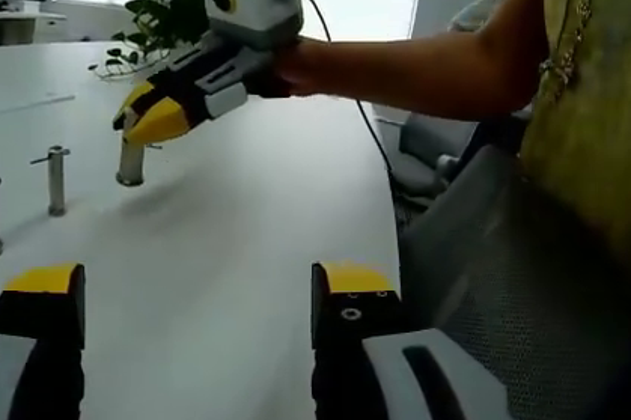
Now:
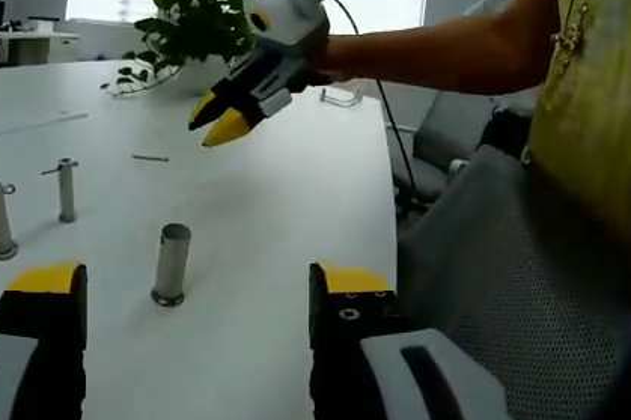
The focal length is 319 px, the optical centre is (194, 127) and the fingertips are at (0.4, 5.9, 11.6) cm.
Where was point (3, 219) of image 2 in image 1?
out of view
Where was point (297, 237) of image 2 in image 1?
[293, 233]
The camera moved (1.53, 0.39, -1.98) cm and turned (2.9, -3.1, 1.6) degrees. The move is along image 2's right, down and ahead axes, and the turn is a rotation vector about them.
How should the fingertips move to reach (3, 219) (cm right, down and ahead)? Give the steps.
In image 1: out of view, so can't triangulate
Depth ≈ 21.2 cm
Right of the camera ≈ -15.1 cm
Down from the camera ≈ 7.3 cm
From the fingertips = (right, down, depth) − fingertips = (-15.1, 7.3, 21.2) − (0.4, 5.9, 11.6) = (-15.5, 1.4, 9.6) cm
Between the fingers? no
